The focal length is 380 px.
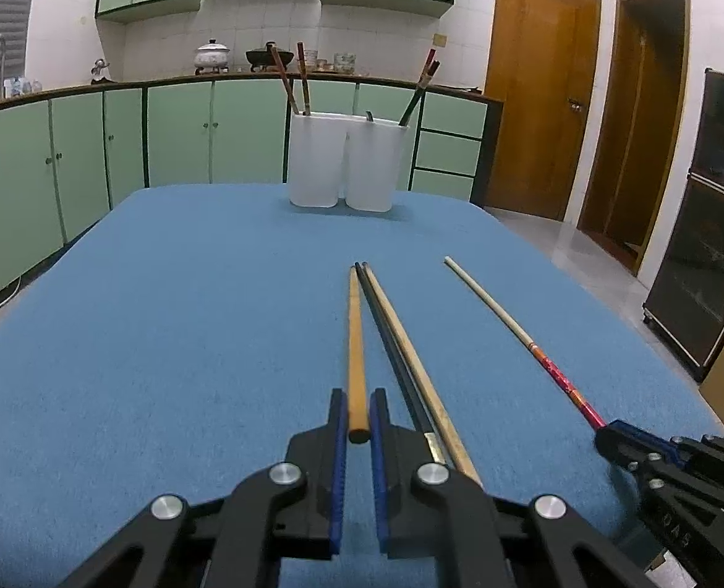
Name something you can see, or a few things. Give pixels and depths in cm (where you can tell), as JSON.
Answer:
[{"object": "blue tablecloth", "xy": [138, 337], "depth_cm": 22.6}, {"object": "black chopstick", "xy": [394, 355], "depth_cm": 23.7}, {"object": "yellow chopstick", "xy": [355, 350]}]

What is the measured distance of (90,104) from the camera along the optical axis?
1356 millimetres

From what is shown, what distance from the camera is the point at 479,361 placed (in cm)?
24.8

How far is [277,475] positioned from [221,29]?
9.728 feet

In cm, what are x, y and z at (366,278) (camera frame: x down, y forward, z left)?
(-1.3, 32.4, -0.4)

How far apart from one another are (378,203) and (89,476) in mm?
461

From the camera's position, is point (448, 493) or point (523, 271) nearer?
point (448, 493)

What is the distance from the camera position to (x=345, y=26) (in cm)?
213.7

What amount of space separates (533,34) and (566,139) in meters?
0.865

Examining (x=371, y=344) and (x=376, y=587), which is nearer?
(x=376, y=587)

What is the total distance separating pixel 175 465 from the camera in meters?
0.150

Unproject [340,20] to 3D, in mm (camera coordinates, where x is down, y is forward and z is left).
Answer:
(-1883, 2111, 136)

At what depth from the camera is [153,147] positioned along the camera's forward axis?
2.017 metres

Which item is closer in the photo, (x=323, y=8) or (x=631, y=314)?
(x=631, y=314)

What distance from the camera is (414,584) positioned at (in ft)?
0.382

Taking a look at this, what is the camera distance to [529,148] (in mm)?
2555

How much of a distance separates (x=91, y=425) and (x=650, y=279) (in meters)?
2.524

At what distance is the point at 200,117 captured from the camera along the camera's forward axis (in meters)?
1.948
